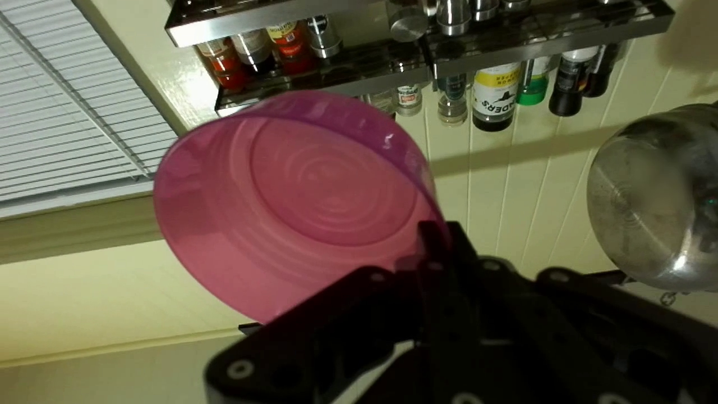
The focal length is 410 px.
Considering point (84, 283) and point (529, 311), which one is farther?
point (84, 283)

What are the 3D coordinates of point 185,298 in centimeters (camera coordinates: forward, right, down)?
(133.2, -57.3, 30.5)

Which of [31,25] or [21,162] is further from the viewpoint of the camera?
[21,162]

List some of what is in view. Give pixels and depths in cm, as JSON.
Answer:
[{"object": "bowl", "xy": [331, 185], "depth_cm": 20.5}, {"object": "hanging metal vessel", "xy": [656, 197], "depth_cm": 52.8}]

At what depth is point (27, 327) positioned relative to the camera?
137.7 cm

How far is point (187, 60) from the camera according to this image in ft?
2.12

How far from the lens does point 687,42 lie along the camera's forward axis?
678 mm

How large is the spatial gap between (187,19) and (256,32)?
0.09 m

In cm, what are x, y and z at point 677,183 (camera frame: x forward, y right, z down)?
(49.5, 37.9, -2.5)

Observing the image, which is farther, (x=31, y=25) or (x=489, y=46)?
(x=31, y=25)

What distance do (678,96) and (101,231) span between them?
1327 millimetres

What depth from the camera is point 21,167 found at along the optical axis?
0.93 metres

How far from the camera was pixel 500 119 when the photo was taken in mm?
657

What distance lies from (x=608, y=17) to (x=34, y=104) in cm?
98.5

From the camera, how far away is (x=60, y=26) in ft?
2.15

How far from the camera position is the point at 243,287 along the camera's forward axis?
209 mm

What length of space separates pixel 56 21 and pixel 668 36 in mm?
973

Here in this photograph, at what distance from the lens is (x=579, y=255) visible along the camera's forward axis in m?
1.30
